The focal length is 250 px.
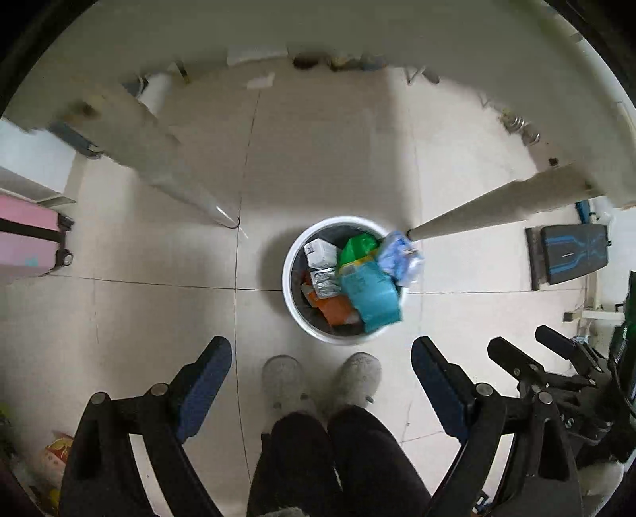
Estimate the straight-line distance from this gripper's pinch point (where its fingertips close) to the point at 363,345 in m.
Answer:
0.646

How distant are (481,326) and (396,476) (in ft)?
2.387

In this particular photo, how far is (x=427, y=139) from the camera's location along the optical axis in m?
0.806

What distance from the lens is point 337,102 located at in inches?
30.08

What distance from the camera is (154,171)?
22.8 centimetres

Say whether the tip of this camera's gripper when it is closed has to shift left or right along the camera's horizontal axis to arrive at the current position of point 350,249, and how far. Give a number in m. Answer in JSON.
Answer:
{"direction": "right", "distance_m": 0.060}

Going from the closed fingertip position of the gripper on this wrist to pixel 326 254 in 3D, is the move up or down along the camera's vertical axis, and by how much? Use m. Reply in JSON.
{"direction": "up", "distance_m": 0.067}

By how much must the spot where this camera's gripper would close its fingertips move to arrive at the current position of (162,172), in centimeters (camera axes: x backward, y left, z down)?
(-10.9, 19.7, -15.7)

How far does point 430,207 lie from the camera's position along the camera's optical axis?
0.788m

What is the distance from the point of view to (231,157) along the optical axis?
0.704 metres

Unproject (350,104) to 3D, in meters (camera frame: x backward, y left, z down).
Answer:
(-0.770, -0.110, -0.631)

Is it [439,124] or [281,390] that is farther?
[439,124]

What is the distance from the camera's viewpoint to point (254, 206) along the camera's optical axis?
2.320ft

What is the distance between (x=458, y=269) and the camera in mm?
796

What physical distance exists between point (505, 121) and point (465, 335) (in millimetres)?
1162

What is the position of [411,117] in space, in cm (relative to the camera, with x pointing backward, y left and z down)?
(-80.3, -36.3, -62.0)

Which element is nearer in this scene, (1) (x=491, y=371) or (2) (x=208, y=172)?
(2) (x=208, y=172)

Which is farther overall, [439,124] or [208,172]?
[439,124]

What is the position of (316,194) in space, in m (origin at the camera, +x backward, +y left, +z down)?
(-0.734, 0.015, -0.237)

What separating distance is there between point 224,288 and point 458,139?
109.2 centimetres

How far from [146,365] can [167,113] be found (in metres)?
0.938

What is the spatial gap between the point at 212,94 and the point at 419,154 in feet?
2.758

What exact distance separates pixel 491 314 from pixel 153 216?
4.280 ft

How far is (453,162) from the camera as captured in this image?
32.18 inches

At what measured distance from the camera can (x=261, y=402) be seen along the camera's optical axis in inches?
26.76
